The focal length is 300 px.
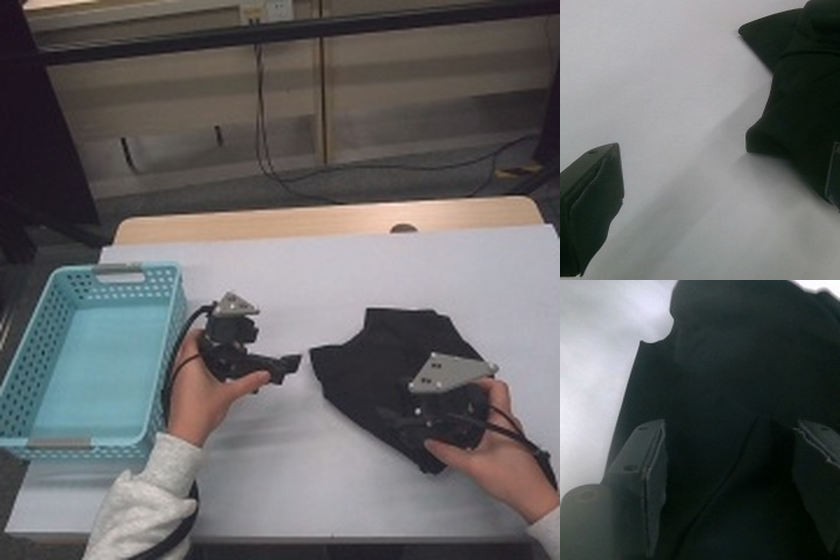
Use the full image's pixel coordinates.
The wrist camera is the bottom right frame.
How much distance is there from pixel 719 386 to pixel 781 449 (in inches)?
1.75

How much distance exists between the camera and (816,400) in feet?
0.445

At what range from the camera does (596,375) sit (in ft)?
0.561

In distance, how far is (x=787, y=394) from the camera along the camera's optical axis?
5.50 inches

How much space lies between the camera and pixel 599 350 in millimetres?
182

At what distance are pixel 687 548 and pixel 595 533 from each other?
4.7cm

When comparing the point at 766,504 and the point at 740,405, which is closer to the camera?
the point at 766,504

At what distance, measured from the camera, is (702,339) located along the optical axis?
0.545 feet

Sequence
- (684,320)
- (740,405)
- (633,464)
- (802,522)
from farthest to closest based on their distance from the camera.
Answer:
1. (684,320)
2. (740,405)
3. (802,522)
4. (633,464)

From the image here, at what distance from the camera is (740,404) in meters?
0.138

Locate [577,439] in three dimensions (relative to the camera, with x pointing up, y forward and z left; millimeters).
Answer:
(-10, 147, 61)

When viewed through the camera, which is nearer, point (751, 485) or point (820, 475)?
point (820, 475)

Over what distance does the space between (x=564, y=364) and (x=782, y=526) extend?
0.480 feet

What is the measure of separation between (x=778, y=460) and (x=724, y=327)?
83 millimetres

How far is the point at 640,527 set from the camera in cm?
7.1

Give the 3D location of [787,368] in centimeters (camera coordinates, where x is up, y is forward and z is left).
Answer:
(2.5, 14.7, -4.3)

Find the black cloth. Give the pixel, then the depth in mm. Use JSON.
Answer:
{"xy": [770, 347], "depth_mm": 156}

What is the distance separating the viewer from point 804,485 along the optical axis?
0.094 metres
